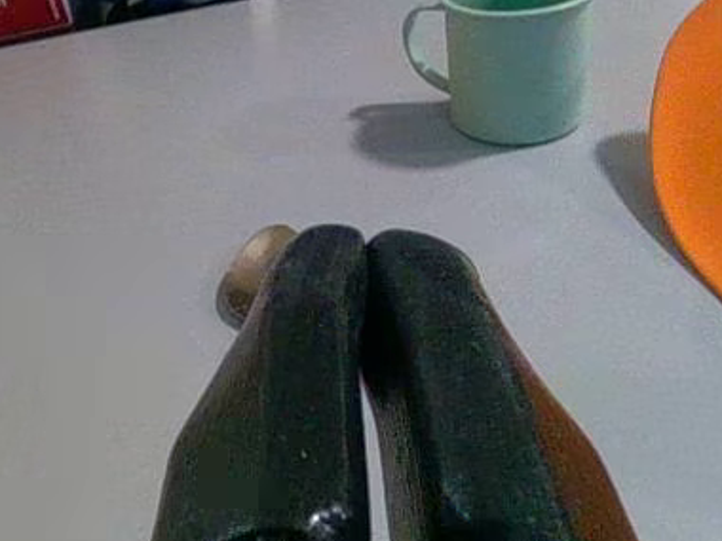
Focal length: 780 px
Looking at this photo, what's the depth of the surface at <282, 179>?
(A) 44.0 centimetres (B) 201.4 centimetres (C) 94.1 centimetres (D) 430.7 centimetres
A
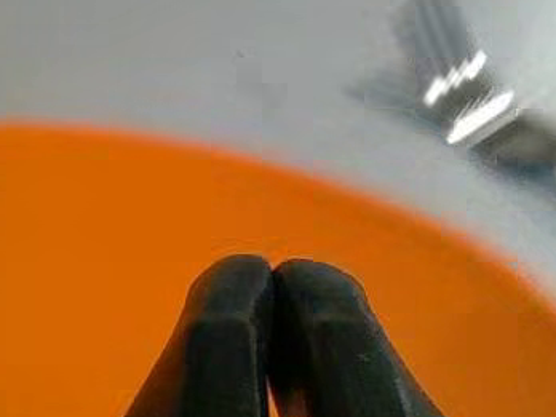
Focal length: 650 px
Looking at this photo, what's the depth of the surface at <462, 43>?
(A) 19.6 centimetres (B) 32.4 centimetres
A
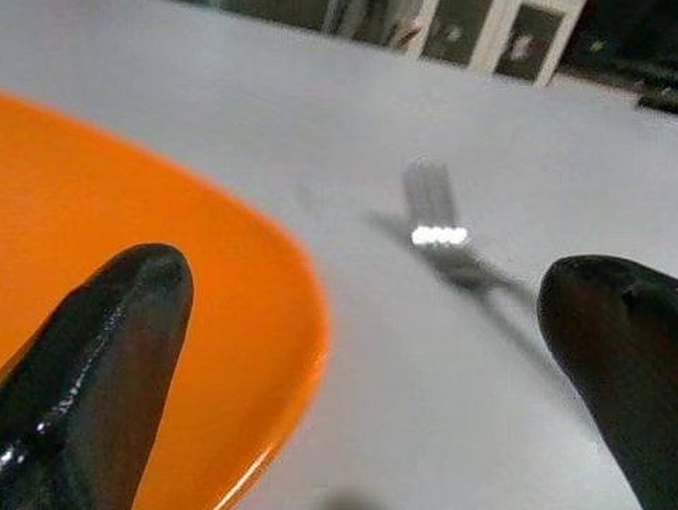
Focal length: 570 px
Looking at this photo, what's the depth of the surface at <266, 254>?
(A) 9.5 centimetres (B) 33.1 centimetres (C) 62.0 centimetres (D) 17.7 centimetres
D
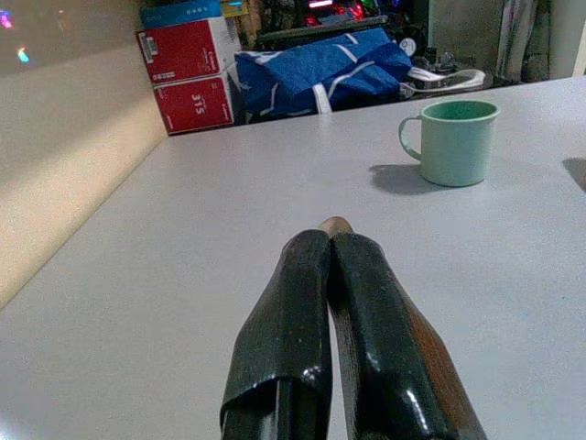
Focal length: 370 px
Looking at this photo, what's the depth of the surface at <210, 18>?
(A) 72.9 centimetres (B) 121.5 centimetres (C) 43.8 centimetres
A
